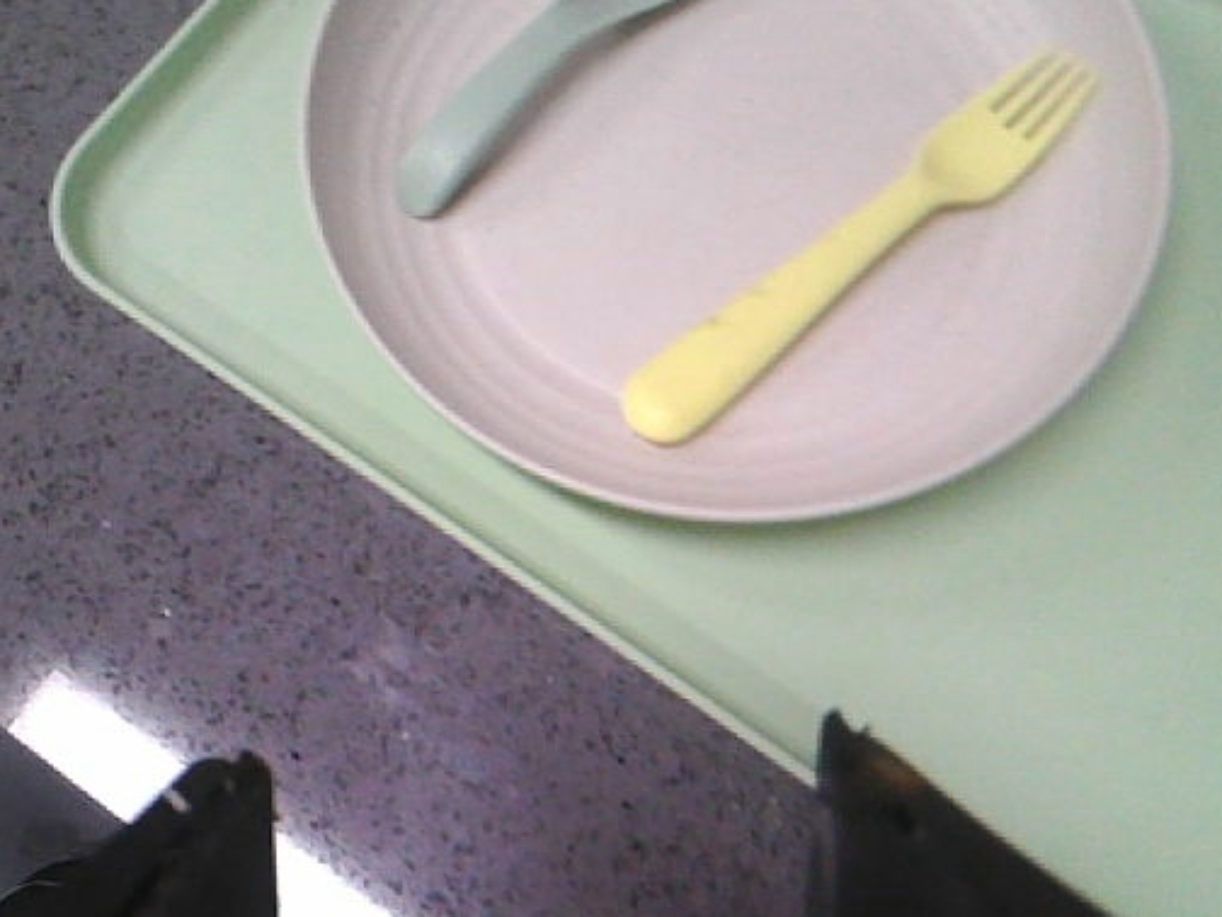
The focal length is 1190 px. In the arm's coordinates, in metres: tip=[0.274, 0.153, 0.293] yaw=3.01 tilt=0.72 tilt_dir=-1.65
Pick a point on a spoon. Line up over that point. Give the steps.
Spoon: at (566, 30)
Spot straight below the gripper: (579, 912)
Gap right in the image ≈ 0.004 m
Gap up in the image ≈ 0.237 m
Image right, in the arm's axes = (cos(yaw), sin(yaw)) = (cos(3.01), sin(3.01)) = (-0.991, 0.131)
Image up, in the arm's axes = (-sin(yaw), cos(yaw)) = (-0.131, -0.991)
Move = gap right * image right + gap up * image up = 0.004 * (-0.991, 0.131) + 0.237 * (-0.131, -0.991) = (-0.035, -0.234) m
Goal = tip + move = (0.274, 0.153) + (-0.035, -0.234) = (0.239, -0.081) m
Length of the move = sqrt((-0.035)^2 + (-0.234)^2) = 0.237 m
Lined up before moving (within 0.02 m)? 0.237 >= 0.02, so no
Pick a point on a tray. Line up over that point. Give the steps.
Tray: at (1063, 629)
Spot straight below the gripper: (579, 912)
Gap right in the image ≈ 0.121 m
Gap up in the image ≈ 0.066 m
Image right, in the arm's axes = (cos(yaw), sin(yaw)) = (cos(3.01), sin(3.01)) = (-0.991, 0.131)
Image up, in the arm's axes = (-sin(yaw), cos(yaw)) = (-0.131, -0.991)
Move = gap right * image right + gap up * image up = 0.121 * (-0.991, 0.131) + 0.066 * (-0.131, -0.991) = (-0.129, -0.050) m
Goal = tip + move = (0.274, 0.153) + (-0.129, -0.050) = (0.145, 0.103) m
Length of the move = sqrt((-0.129)^2 + (-0.050)^2) = 0.138 m
Lined up before moving (within 0.02 m)? 0.138 >= 0.02, so no
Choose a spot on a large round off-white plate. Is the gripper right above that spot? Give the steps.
Large round off-white plate: at (711, 137)
Spot straight below the gripper: (579, 912)
Gap right in the image ≈ 0.045 m
Gap up in the image ≈ 0.210 m
Image right, in the arm's axes = (cos(yaw), sin(yaw)) = (cos(3.01), sin(3.01)) = (-0.991, 0.131)
Image up, in the arm's axes = (-sin(yaw), cos(yaw)) = (-0.131, -0.991)
Move = gap right * image right + gap up * image up = 0.045 * (-0.991, 0.131) + 0.210 * (-0.131, -0.991) = (-0.072, -0.202) m
Goal = tip + move = (0.274, 0.153) + (-0.072, -0.202) = (0.202, -0.049) m
Length of the move = sqrt((-0.072)^2 + (-0.202)^2) = 0.214 m
Lined up (within 0.02 m)? 0.214 >= 0.02, so no
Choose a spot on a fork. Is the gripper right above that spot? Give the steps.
Fork: at (992, 139)
Spot straight below the gripper: (579, 912)
Gap right in the image ≈ 0.120 m
Gap up in the image ≈ 0.200 m
Image right, in the arm's axes = (cos(yaw), sin(yaw)) = (cos(3.01), sin(3.01)) = (-0.991, 0.131)
Image up, in the arm's axes = (-sin(yaw), cos(yaw)) = (-0.131, -0.991)
Move = gap right * image right + gap up * image up = 0.120 * (-0.991, 0.131) + 0.200 * (-0.131, -0.991) = (-0.145, -0.182) m
Goal = tip + move = (0.274, 0.153) + (-0.145, -0.182) = (0.129, -0.029) m
Length of the move = sqrt((-0.145)^2 + (-0.182)^2) = 0.233 m
Lined up (within 0.02 m)? 0.233 >= 0.02, so no
